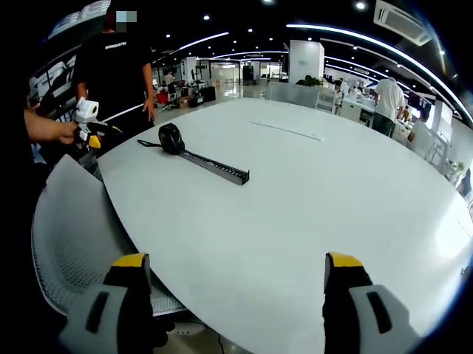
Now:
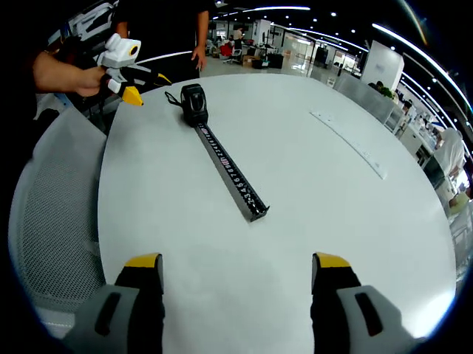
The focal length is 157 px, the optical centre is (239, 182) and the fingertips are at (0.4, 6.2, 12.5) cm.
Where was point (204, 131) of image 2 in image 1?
[186, 154]
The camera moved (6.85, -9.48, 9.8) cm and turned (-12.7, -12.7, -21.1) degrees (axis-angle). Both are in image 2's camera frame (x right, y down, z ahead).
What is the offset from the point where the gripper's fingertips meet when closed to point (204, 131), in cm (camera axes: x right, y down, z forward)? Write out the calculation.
Same point in image 1: (186, 154)
Lens distortion: small
Without the rotation = (186, 154) rotated by (12.7, 12.7, 21.1) degrees = (240, 107)
Disparity in x = 240 − 204 = 36 px
Pixels from centre = 240 − 239 = 1 px
Depth = (focal length × move right − pixels from centre × move ahead) ÷ disparity = (157 × 6.85 − 1 × 9.8) ÷ 36 = (1075.45 − 9.8) ÷ 36 = 1065.65 ÷ 36 = 29.6 cm
Right of the camera ≈ -7.1 cm
Down from the camera ≈ -10.2 cm
From the fingertips = (right, down, depth) − fingertips = (-7.1, -10.2, 29.6) − (0.4, 6.2, 12.5) = (-7.5, -16.4, 17.1) cm
Between the fingers? no
